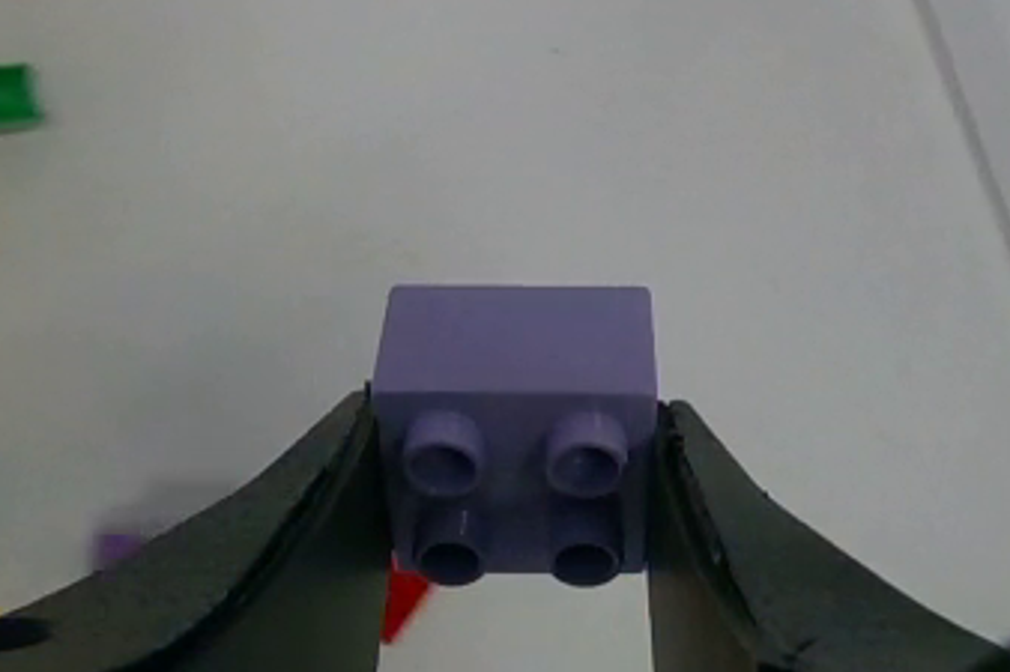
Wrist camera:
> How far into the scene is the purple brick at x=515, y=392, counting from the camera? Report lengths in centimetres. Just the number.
13
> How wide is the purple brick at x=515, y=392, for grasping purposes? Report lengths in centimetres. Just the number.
3
